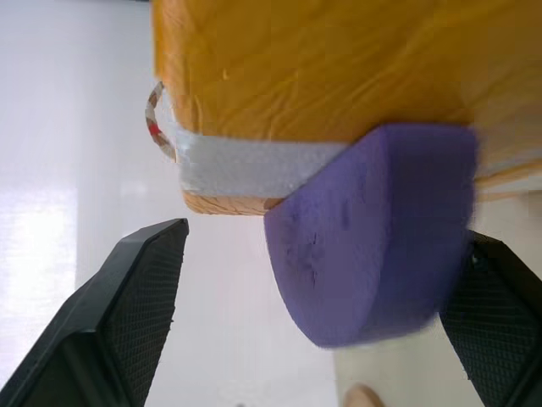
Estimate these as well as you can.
1. Say whether point [500, 318] is located less than 100 mm from the camera that shot this. Reply YES or NO.
YES.
2. Estimate how far the purple foam handle at [373, 229] lies from point [159, 234] in the physical scene. In mm, please.
51
3. Point [159, 330] is how far from point [29, 279], in mm?
540
4. Find the real distance, not the image one, between point [447, 225] and point [334, 235]. In mm, please.
22
5. which one closer to camera, point [29, 279] or the purple foam handle at [373, 229]?
purple foam handle at [373, 229]
6. I'm wondering how far point [205, 187] is from point [500, 318]. In mm, please.
67
